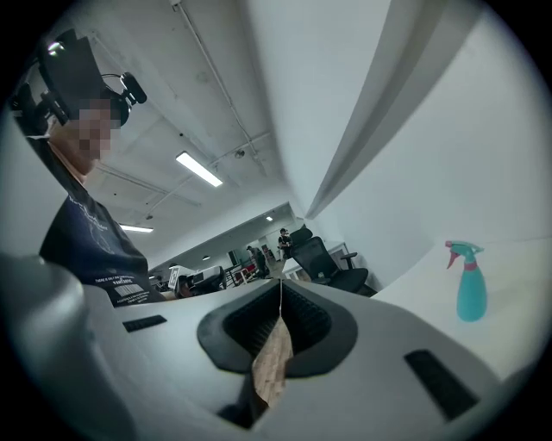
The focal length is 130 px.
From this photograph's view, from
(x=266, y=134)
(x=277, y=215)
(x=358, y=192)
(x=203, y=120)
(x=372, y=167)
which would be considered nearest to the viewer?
(x=372, y=167)

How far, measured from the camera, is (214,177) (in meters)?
2.39

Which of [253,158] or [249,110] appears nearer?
[249,110]

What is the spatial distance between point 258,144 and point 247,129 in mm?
461

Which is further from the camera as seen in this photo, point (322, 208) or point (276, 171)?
point (276, 171)

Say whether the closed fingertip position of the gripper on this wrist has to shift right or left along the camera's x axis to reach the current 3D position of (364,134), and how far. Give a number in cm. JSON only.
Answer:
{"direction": "right", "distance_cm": 48.5}

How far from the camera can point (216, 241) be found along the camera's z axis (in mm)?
4740

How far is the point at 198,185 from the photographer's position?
3164mm

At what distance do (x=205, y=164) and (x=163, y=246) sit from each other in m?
3.88

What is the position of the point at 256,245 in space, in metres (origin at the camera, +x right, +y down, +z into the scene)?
(-0.869, 1.080, 4.708)

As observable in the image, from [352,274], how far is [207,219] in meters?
4.09

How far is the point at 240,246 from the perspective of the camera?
4691mm

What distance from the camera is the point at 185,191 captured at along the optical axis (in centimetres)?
311.0

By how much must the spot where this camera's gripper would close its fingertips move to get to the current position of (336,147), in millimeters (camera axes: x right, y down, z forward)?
(335, -454, 562)

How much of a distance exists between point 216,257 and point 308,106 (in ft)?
17.20

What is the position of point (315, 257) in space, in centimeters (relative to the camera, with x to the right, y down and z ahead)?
(43.4, 49.8, 153.8)

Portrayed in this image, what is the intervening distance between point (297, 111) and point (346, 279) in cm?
166.6

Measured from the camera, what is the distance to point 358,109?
40.8 cm

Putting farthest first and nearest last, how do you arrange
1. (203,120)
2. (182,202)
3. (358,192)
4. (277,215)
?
1. (277,215)
2. (182,202)
3. (203,120)
4. (358,192)

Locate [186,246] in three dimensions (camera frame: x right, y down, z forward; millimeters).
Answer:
(-3149, 1014, 3789)

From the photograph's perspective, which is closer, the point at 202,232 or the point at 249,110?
the point at 249,110

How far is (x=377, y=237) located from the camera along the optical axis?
912 mm

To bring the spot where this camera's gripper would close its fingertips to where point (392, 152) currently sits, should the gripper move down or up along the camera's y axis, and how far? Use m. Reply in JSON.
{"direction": "up", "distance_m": 0.364}

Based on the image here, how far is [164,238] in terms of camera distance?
3.88m

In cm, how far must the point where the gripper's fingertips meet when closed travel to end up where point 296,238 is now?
154.4

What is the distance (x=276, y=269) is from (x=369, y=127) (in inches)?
189.32

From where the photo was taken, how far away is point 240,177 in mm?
3380
